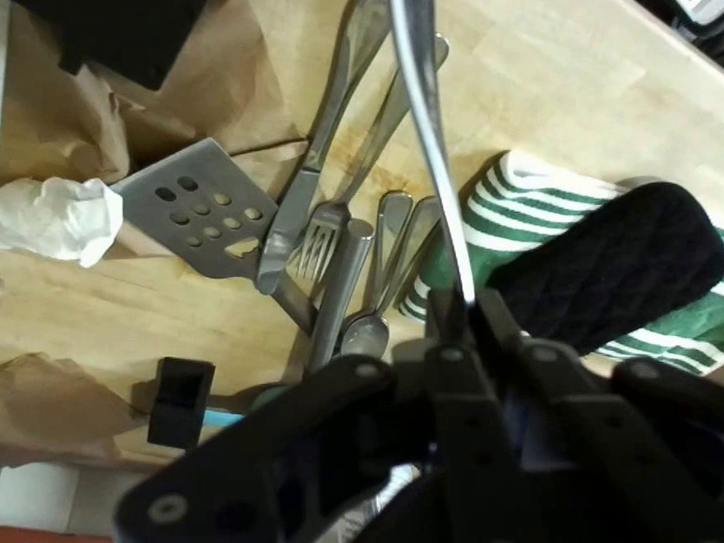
Give the pixel coordinates of a fork. It may not be in the frame, in which case answer "missing".

324,225

i need the depth for pixel 506,48
Use centimetres. No need to be exact.

35 cm

I'd like the distance from the camera to pixel 654,387. Use centimetres. No need to be exact.

12 cm

Which lies at the greater depth: the slotted turner or pixel 6,531? It may not be in the frame, in which case answer "missing".

pixel 6,531

